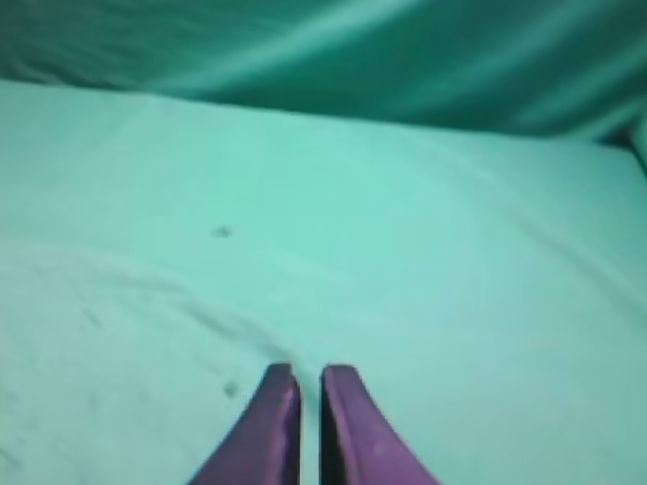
Prompt: How far does the spot at <342, 480> lie from the point of view of this shot? No need to be exact. Reply in plain English.
Response: Close to 8 cm.

Prompt: How far does the spot at <496, 334> lie from the point of view of this shot? No need to be exact. Reply in plain English.
Response: Close to 41 cm.

Prompt: How far does the spot at <368, 310> lie from the point of view of this shot? No need to be exact. Reply in plain English.
Response: Close to 42 cm.

Prompt: How far does the spot at <118, 124> lie from the point of view of this shot? No need to be exact. Reply in plain English.
Response: Close to 63 cm.

Prompt: How far does the spot at <636, 292> lie from the point of view of this shot? No need to be exact. Reply in plain English.
Response: Close to 45 cm.

Prompt: How far does the spot at <545, 308> lie from the point of view of this shot? No need to be exact. Reply in plain English.
Response: Close to 43 cm.

Prompt: At what distance from the camera does the spot at <228, 139> appear? No need to be exact. Reply in plain English.
Response: 62 cm from the camera.

Prompt: need distance the spot at <118, 124> to the spot at <496, 334>
No need to be exact. Reply in plain English.
Response: Best guess: 41 cm.

